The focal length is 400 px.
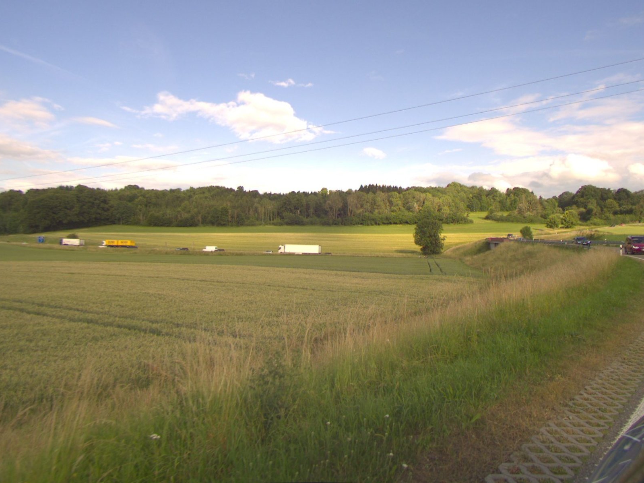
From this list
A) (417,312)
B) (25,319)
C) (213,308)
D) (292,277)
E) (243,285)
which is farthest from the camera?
(292,277)

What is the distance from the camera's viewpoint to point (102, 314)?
22.6 metres

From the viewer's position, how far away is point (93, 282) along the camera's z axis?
37.6 m

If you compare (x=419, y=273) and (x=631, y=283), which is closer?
(x=631, y=283)

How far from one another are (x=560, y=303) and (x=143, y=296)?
90.1 ft

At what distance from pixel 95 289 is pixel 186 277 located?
14.7m

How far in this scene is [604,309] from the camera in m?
8.40

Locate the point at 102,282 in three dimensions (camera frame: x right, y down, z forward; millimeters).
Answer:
(-20879, 3757, 37687)

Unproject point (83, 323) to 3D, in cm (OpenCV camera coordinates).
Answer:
(-1233, 404, 2043)

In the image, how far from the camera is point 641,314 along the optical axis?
27.2 feet

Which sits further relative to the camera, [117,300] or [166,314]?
[117,300]

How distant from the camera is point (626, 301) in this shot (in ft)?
31.1

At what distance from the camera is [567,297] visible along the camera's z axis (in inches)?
425

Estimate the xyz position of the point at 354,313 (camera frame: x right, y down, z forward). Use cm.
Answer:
(217, 459, 2648)

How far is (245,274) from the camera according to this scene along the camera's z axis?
54.7 meters

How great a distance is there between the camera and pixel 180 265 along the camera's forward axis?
7268cm

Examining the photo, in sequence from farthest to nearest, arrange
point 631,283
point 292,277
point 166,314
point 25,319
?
point 292,277
point 166,314
point 25,319
point 631,283

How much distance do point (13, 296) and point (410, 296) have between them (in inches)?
1199

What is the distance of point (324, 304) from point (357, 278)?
2781 cm

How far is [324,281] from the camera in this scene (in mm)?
48836

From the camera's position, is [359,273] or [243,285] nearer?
[243,285]

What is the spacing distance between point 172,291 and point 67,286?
963 cm

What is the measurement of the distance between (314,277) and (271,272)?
29.6ft
